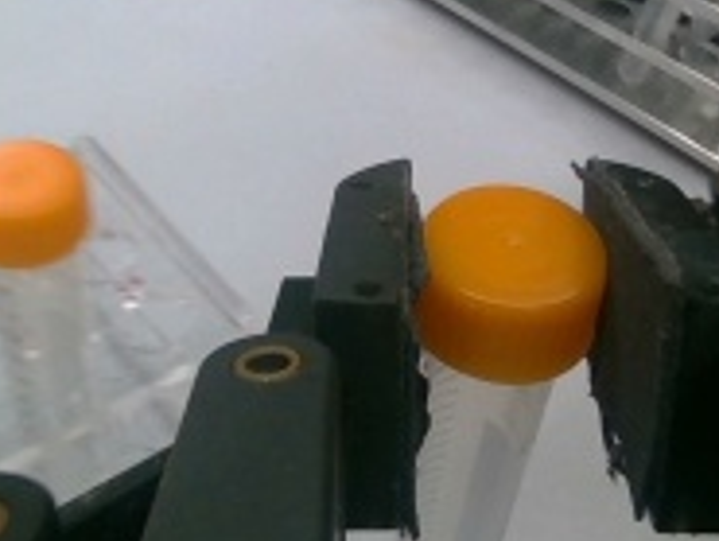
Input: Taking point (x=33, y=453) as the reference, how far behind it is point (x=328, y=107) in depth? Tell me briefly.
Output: Around 19.9 cm deeper.
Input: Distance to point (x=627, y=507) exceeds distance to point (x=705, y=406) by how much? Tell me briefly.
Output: About 16.9 cm.
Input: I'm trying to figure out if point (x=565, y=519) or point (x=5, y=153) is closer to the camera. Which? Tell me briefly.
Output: Point (x=5, y=153), by the look of it.
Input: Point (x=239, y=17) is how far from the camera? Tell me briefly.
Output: Roughly 41.6 cm from the viewpoint.
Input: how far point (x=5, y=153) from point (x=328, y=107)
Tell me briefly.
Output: Around 23.9 cm, point to point.
